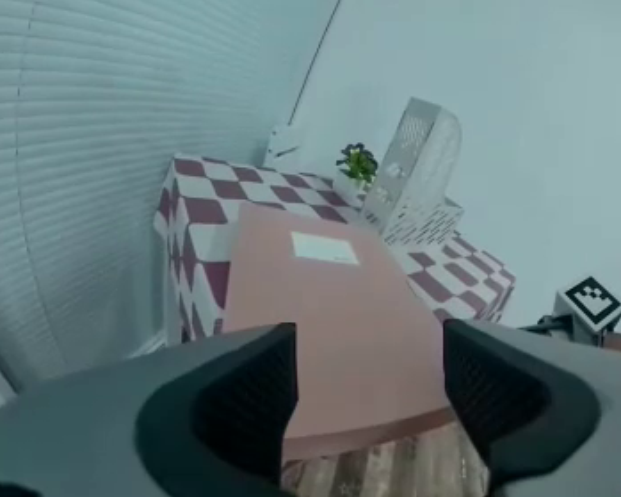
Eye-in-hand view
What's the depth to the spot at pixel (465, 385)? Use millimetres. The spot at pixel (465, 385) has a depth from the camera of 78 millimetres.
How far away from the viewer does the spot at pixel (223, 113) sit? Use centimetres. The spot at pixel (223, 113) is at a depth of 69.1 centimetres.
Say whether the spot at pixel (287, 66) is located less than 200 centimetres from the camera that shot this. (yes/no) Yes.
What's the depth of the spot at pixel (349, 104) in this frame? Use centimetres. From where the picture was taken, the spot at pixel (349, 104) is about 92.8 centimetres away.
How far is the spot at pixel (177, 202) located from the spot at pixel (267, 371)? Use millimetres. The vector from the spot at pixel (177, 202) to the spot at pixel (267, 371) has a length of 486 millimetres.
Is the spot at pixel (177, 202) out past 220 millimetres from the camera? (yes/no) Yes.
